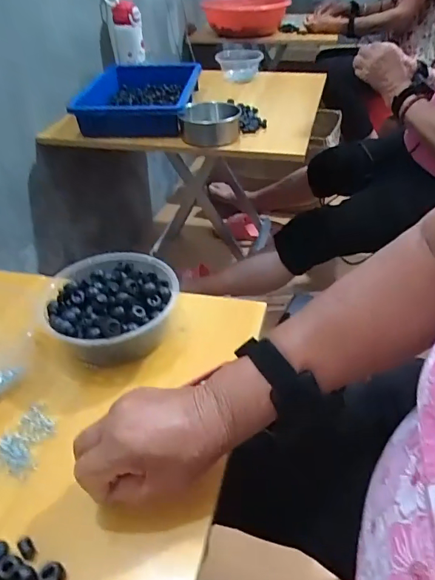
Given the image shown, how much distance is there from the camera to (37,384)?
445 millimetres

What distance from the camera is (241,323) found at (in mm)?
524

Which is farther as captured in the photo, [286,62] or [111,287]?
[286,62]

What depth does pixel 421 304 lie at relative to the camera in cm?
31.3

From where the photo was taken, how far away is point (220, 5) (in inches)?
61.34

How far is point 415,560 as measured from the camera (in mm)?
239

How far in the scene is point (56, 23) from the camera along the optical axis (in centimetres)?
111.2

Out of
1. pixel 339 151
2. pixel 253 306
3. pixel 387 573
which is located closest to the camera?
pixel 387 573

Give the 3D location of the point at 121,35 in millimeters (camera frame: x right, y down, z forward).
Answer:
(-238, -632, 1137)

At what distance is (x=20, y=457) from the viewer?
38.8 centimetres

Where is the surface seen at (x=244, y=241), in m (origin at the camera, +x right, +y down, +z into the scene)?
(0.094, -0.166, 1.527)

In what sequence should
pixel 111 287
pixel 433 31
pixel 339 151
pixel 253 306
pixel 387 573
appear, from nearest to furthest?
pixel 387 573 → pixel 111 287 → pixel 253 306 → pixel 339 151 → pixel 433 31

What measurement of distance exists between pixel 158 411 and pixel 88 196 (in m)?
1.195

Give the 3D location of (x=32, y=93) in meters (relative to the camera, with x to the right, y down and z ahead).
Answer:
(-0.499, -0.530, 1.240)

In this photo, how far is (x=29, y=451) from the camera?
0.393 meters

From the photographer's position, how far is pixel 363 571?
300 millimetres

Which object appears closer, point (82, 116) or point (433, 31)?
point (82, 116)

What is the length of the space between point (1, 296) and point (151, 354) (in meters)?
0.202

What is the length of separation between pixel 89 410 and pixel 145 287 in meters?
0.133

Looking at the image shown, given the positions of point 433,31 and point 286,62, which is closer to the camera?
point 433,31

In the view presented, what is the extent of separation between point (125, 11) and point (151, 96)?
0.647 feet

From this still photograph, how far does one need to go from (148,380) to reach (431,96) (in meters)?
0.956

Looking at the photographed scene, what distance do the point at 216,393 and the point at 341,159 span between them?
1117mm
